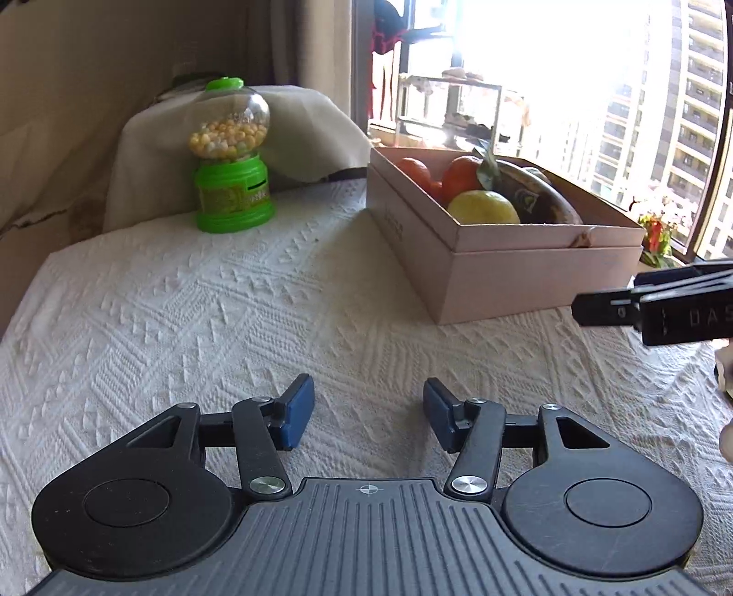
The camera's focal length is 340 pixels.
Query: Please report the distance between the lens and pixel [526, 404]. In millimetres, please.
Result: 161 millimeters
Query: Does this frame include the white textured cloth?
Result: yes
